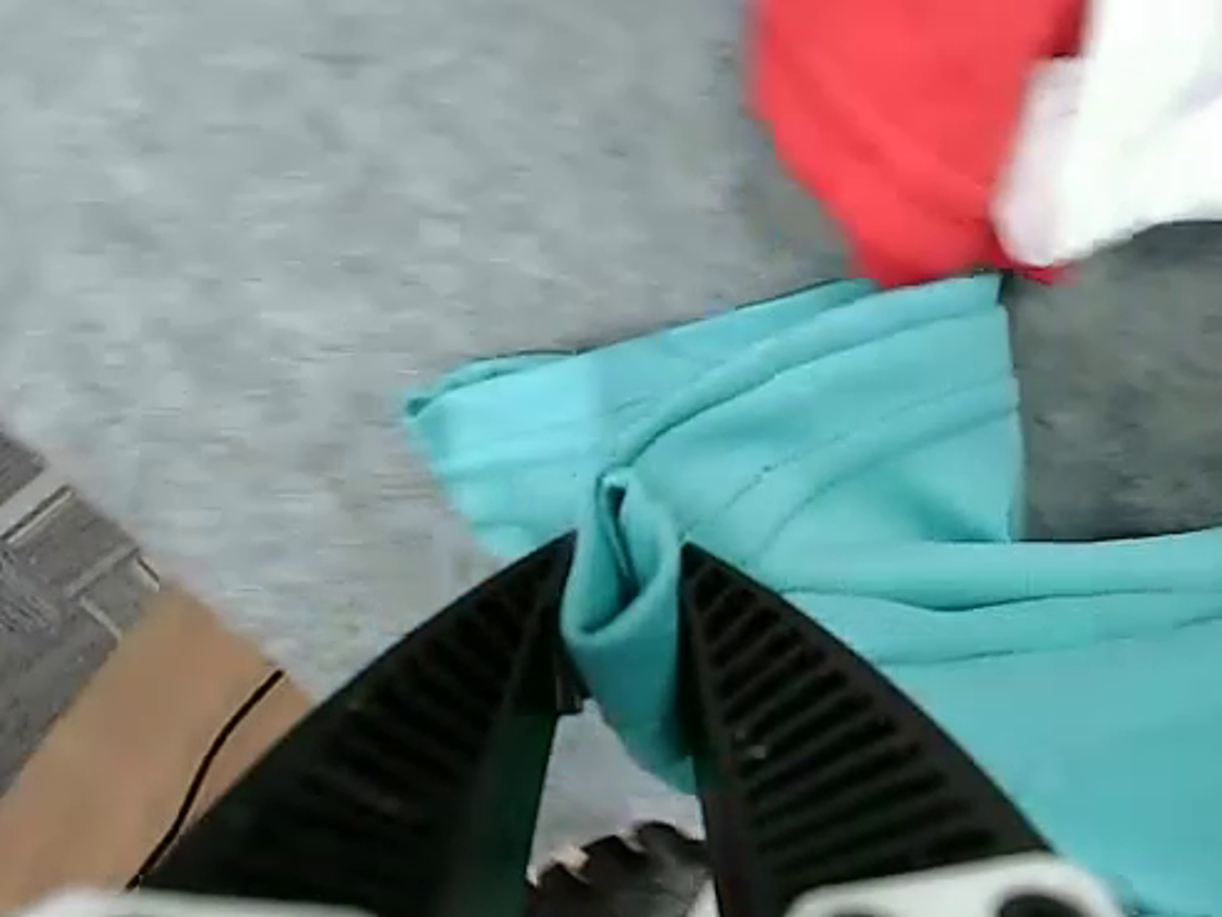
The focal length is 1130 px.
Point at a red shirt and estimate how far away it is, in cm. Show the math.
Position in the image: (932, 26)
Endpoints: (755, 16), (1071, 51)
Span in pixels = √((1071 - 755)² + (51 - 16)²) = 318 px
Actual span ≈ 5.1 cm
Depth = focal length · actual span / span in pixels = 1130 · 5.1 / 318 = 18.1 cm
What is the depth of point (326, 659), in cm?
26.0
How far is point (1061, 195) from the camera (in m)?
0.174
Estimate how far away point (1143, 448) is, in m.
0.226
